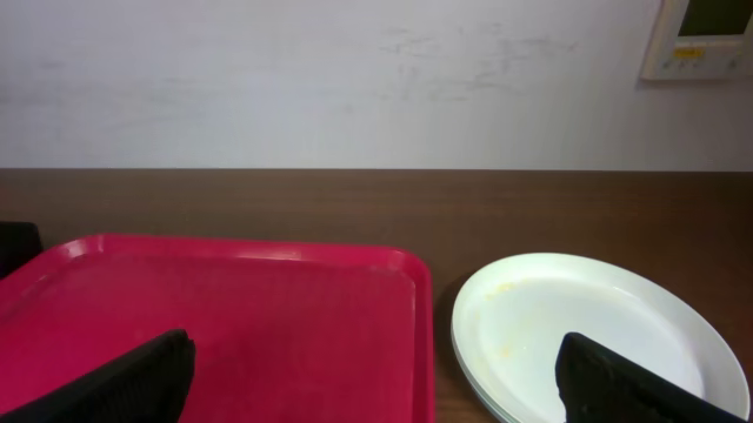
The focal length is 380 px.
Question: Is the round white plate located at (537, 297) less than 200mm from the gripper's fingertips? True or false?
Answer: False

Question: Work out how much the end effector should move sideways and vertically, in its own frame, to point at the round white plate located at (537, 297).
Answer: Right 144mm, down 140mm

